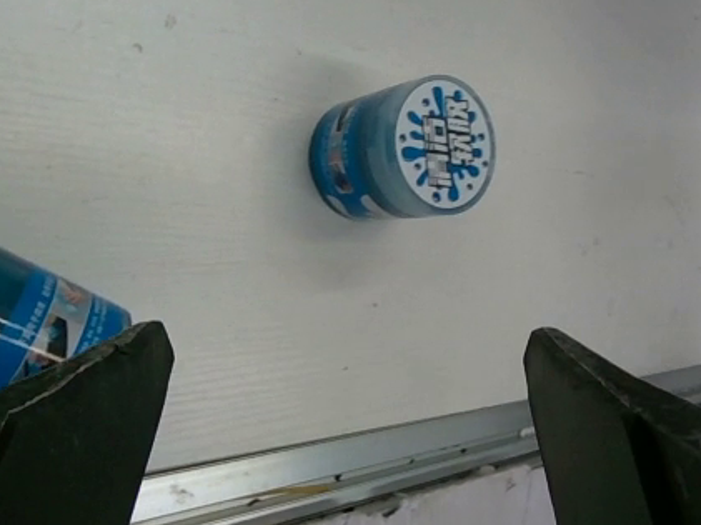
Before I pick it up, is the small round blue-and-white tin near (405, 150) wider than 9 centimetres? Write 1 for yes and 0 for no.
0

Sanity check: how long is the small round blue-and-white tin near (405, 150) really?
about 9.0 centimetres

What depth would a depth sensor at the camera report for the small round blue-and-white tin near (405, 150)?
about 28.5 centimetres

